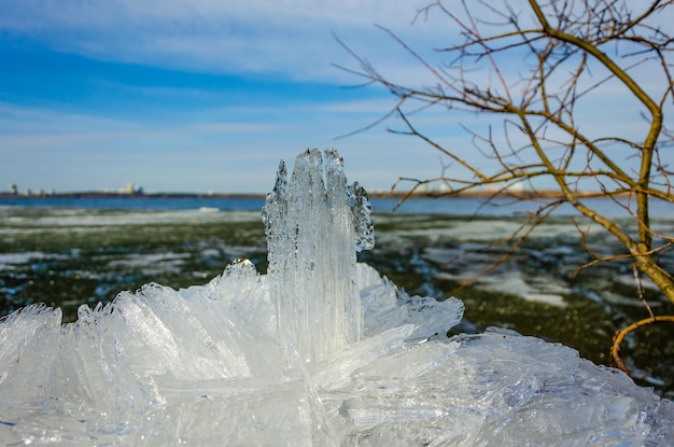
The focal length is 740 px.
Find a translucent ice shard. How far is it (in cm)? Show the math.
Position in the image: (317, 254)
Edge pixels: (314, 149), (317, 360)
Span in the image = √((317 − 314)² + (360 − 149)²) = 211 px
True span ≈ 19.0 cm
Distance from the camera = focal length × true span ÷ span in the image = 740 × 19.0 ÷ 211 = 66.6 cm
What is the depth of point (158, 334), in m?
0.672
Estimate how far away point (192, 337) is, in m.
0.671
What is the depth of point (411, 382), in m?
0.623
